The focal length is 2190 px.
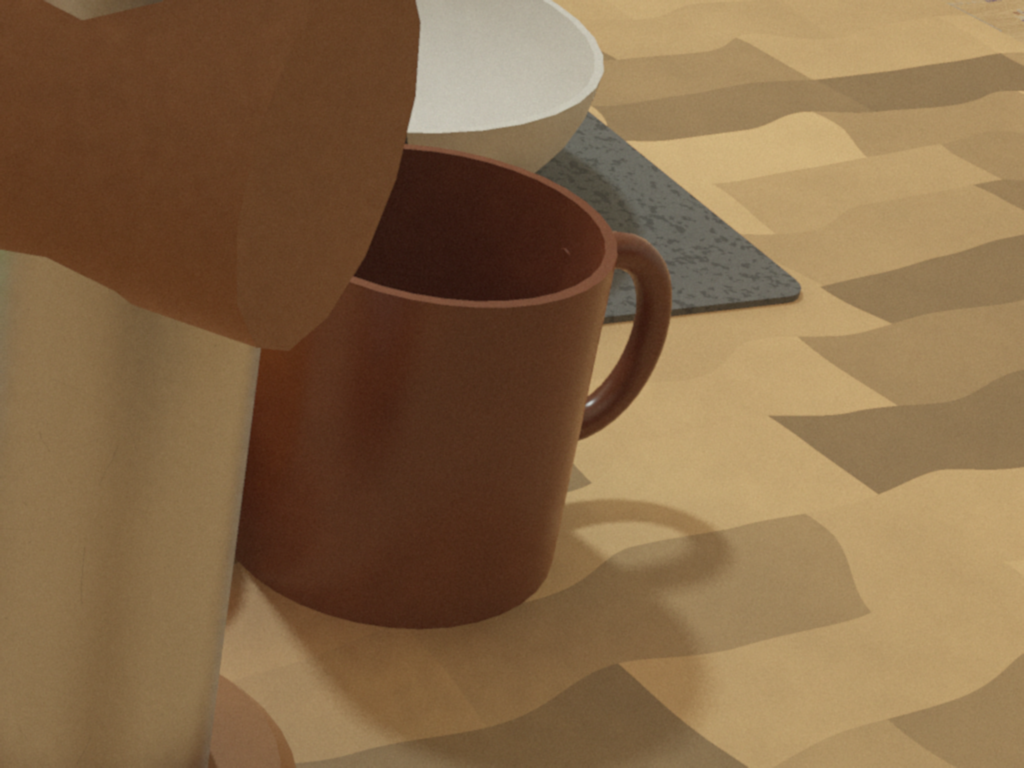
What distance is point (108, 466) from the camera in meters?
0.37

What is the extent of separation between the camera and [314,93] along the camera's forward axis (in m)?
0.34

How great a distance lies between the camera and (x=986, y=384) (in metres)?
0.71

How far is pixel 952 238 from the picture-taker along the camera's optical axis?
2.670 feet

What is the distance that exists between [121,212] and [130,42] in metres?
0.03

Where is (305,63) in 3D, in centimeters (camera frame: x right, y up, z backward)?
(-3.1, 4.8, -32.9)

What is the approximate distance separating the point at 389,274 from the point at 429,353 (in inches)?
3.51

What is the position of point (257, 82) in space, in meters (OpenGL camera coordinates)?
(-0.037, 0.044, -0.322)

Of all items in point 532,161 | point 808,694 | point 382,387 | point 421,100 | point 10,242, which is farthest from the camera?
point 421,100

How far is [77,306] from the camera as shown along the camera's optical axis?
35.3 centimetres

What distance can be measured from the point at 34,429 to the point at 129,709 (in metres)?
0.06

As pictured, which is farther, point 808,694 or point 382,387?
point 808,694

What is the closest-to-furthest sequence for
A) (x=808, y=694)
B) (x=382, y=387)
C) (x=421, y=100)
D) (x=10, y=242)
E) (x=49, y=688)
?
1. (x=10, y=242)
2. (x=49, y=688)
3. (x=382, y=387)
4. (x=808, y=694)
5. (x=421, y=100)

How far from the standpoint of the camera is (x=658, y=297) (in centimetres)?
58.8

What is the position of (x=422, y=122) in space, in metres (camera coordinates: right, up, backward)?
(-0.033, 0.095, -0.798)

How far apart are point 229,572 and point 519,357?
12.9cm

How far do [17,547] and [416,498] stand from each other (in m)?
0.16

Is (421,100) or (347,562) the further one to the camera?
(421,100)

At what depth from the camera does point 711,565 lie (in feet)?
1.94

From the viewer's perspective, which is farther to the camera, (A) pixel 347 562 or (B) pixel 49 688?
(A) pixel 347 562

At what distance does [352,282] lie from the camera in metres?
0.50

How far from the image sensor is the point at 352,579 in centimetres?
53.7

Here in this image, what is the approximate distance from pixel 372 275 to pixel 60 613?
0.22m
